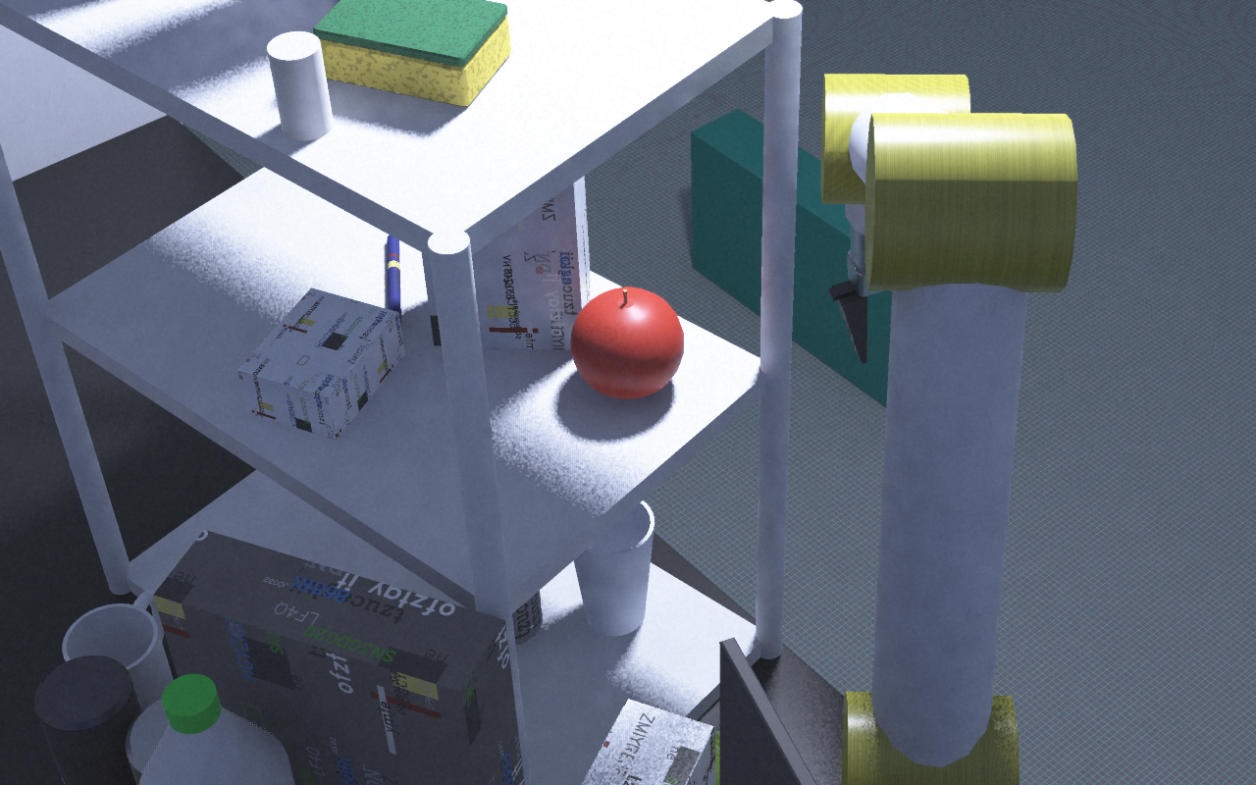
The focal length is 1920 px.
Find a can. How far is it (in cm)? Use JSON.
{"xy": [88, 719], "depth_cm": 129.7}
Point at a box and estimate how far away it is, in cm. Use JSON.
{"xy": [322, 363], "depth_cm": 124.2}
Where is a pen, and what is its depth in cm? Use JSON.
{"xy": [393, 275], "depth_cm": 135.5}
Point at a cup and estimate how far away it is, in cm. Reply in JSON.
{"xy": [617, 574], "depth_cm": 141.4}
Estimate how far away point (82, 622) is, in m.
1.42
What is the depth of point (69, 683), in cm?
132.1
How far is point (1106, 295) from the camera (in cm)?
313.8
